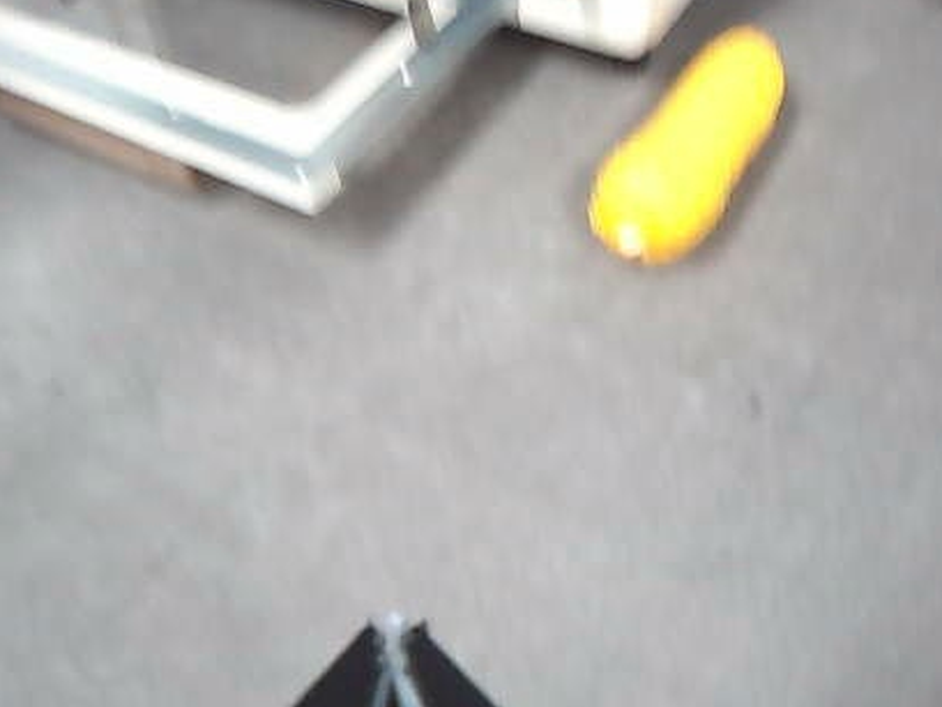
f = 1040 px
how wide is the yellow bumpy vegetable @ (662, 192), more than 2 cm? Answer yes or no. yes
Looking at this photo, what's the depth of the yellow bumpy vegetable @ (662, 192)? 39.6 cm
